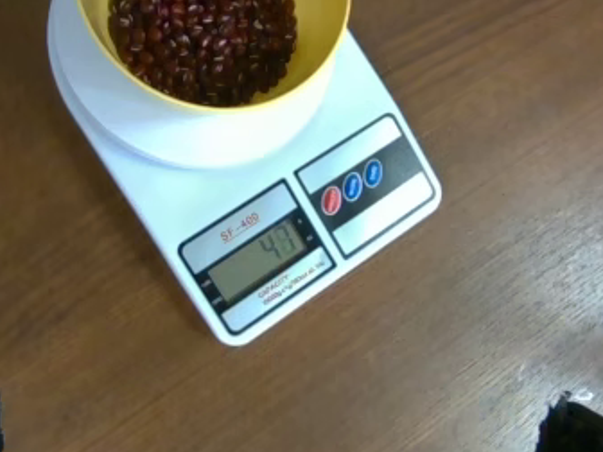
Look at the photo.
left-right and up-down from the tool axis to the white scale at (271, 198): left 0.4 centimetres, down 5.1 centimetres
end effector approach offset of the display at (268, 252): 19.9 centimetres
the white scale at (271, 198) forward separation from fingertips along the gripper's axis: 21.1 centimetres
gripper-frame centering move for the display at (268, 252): left 0.6 centimetres, down 7.7 centimetres
